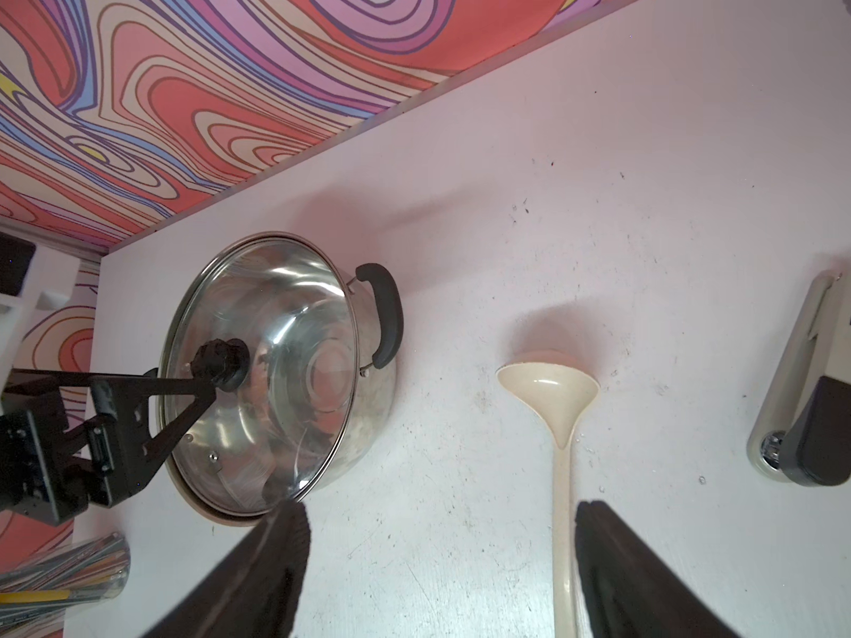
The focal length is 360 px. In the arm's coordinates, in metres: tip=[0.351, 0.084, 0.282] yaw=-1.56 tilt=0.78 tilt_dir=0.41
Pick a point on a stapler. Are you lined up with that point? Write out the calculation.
Stapler: at (817, 386)
Where the gripper would land if lowered straight down: (550, 444)
Error right in the image ≈ 0.180 m
Error up in the image ≈ 0.045 m
Image right, in the arm's axes = (cos(yaw), sin(yaw)) = (cos(-1.56), sin(-1.56)) = (0.011, -1.000)
Image up, in the arm's axes = (-sin(yaw), cos(yaw)) = (1.000, 0.011)
Move = error right · image right + error up · image up = 0.180 · (0.011, -1.000) + 0.045 · (1.000, 0.011) = (0.047, -0.180) m
Target = tip + move = (0.351, 0.084) + (0.047, -0.180) = (0.398, -0.096) m
Length of the move = √(0.047² + (-0.180)²) = 0.186 m
Lined up (within 0.02 m)? 0.186 ≥ 0.02, so no
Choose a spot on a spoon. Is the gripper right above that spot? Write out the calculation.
Spoon: at (548, 381)
Where the gripper would land if lowered straight down: (550, 444)
Error right in the image ≈ 0.005 m
Error up in the image ≈ 0.054 m
Image right, in the arm's axes = (cos(yaw), sin(yaw)) = (cos(-1.56), sin(-1.56)) = (0.011, -1.000)
Image up, in the arm's axes = (-sin(yaw), cos(yaw)) = (1.000, 0.011)
Move = error right · image right + error up · image up = 0.005 · (0.011, -1.000) + 0.054 · (1.000, 0.011) = (0.054, -0.004) m
Target = tip + move = (0.351, 0.084) + (0.054, -0.004) = (0.405, 0.080) m
Length of the move = √(0.054² + (-0.004)²) = 0.054 m
Lined up (within 0.02 m)? 0.054 ≥ 0.02, so no
